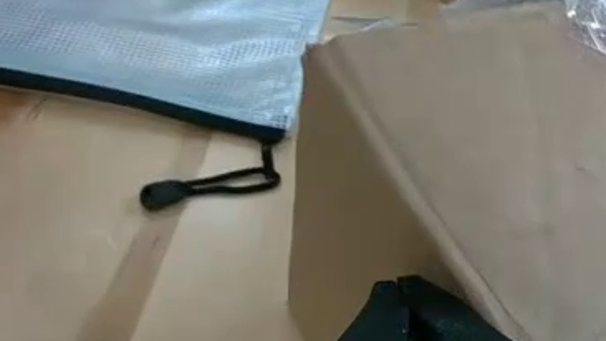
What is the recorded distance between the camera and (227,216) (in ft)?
0.823

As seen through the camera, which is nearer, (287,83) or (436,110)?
(436,110)

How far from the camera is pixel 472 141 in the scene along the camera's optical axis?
0.400ft

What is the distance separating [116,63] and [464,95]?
23.1 centimetres

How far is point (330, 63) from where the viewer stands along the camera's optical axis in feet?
0.440

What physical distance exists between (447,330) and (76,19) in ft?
1.036

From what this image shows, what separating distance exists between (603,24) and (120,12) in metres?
0.276

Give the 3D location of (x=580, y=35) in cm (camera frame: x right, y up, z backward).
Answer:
(7.9, 3.9, -14.9)

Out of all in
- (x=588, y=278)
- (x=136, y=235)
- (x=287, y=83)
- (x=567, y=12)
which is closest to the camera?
(x=588, y=278)

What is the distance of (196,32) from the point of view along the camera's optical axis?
0.337 meters

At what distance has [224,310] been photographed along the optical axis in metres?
0.220

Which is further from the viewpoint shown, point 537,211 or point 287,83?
point 287,83

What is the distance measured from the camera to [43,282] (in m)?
0.222

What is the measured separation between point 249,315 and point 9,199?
117 mm

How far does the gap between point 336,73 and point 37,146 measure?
19.0 cm

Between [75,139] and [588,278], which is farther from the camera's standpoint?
[75,139]

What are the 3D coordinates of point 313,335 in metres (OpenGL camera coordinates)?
(0.004, -0.062, -0.200)

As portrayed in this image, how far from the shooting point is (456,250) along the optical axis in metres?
0.104

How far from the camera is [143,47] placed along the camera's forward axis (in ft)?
1.059

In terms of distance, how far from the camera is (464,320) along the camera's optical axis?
0.081 meters

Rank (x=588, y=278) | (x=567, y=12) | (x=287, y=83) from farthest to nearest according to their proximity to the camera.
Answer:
(x=287, y=83) → (x=567, y=12) → (x=588, y=278)

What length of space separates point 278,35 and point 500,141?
0.241m

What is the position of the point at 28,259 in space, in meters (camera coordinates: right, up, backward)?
(-0.110, -0.036, -0.229)
